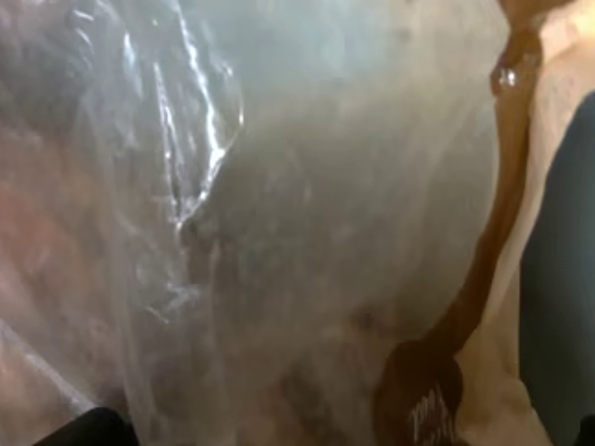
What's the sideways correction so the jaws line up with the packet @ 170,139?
left by 2.7 centimetres

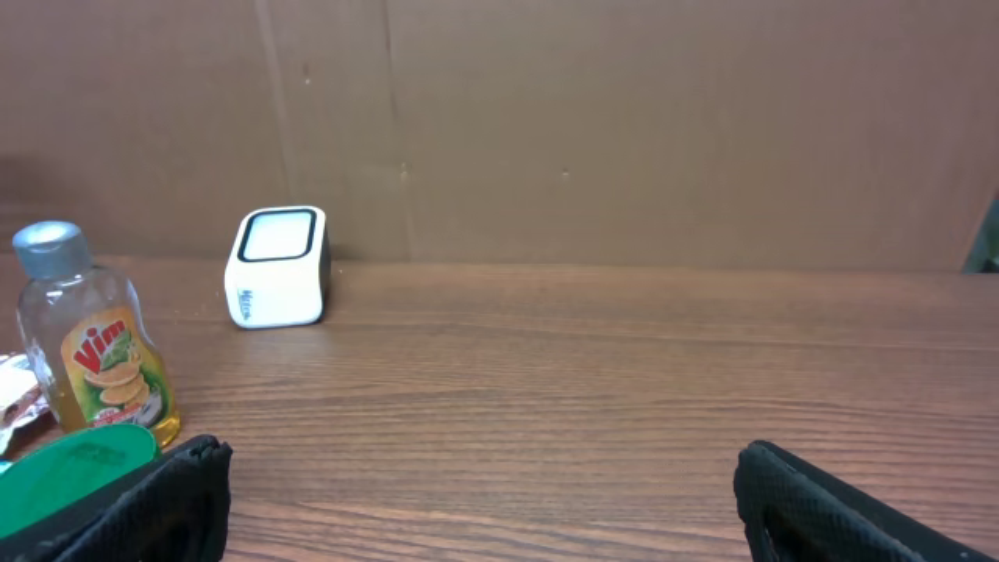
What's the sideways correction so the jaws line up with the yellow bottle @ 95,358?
left by 24.5 centimetres

